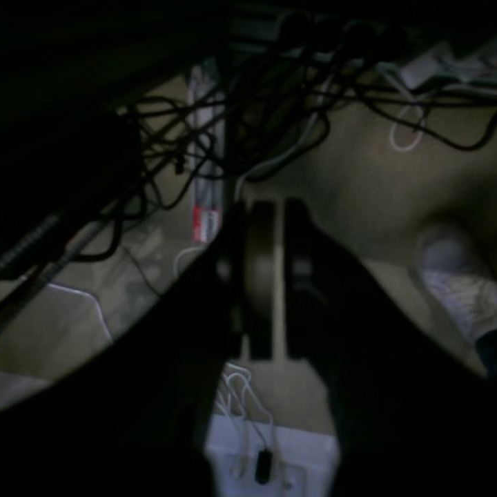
1. Would a ruler show the white shoe near (x=453, y=270) as wider than 7.5 inches? (Y/N)
N
2. How long is the white shoe near (x=453, y=270) physically (inches)? Just the number.
8.1
